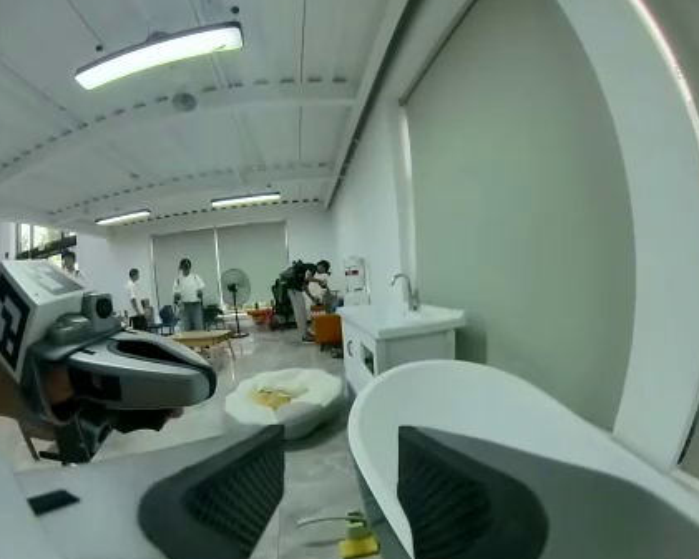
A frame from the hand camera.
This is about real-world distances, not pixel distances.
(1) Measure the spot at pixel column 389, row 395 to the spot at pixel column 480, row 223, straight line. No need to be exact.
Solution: The distance separating the spot at pixel column 389, row 395 and the spot at pixel column 480, row 223 is roughly 1.0m.
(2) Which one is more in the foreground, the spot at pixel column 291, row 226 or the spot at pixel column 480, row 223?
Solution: Of the spot at pixel column 291, row 226 and the spot at pixel column 480, row 223, the shallower in depth is the spot at pixel column 480, row 223.
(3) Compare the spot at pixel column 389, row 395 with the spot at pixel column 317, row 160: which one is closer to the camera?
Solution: Comparing the spot at pixel column 389, row 395 with the spot at pixel column 317, row 160, the nearer to the camera is the spot at pixel column 389, row 395.
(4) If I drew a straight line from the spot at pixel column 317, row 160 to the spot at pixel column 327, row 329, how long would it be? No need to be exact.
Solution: The real-world distance between the spot at pixel column 317, row 160 and the spot at pixel column 327, row 329 is approximately 2.5m.
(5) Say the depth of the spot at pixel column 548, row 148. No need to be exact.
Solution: Looking through the camera, the spot at pixel column 548, row 148 is about 0.8m away.
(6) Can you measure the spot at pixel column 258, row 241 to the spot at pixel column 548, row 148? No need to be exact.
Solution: The vector from the spot at pixel column 258, row 241 to the spot at pixel column 548, row 148 has a length of 4.8m.
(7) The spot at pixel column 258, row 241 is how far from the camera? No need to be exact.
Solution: In this image, the depth of the spot at pixel column 258, row 241 is roughly 4.8m.
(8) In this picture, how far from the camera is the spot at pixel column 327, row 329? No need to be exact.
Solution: Looking through the camera, the spot at pixel column 327, row 329 is about 3.4m away.
